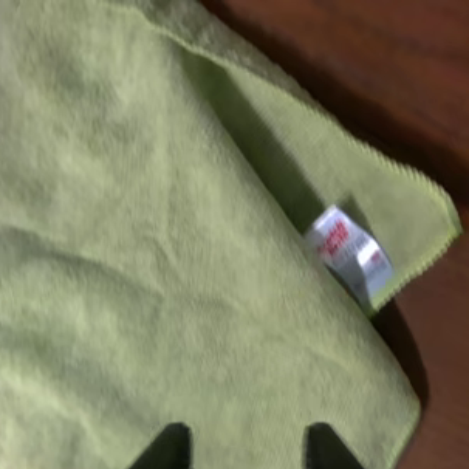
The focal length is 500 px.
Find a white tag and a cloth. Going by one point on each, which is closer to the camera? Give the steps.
White tag: at (347, 248), depth ~ 20.8 cm
Cloth: at (106, 299), depth ~ 24.5 cm
Comparison: 20.8 < 24.5
Closer: white tag
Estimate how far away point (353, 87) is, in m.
0.197
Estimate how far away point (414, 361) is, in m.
0.210
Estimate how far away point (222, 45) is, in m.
0.204
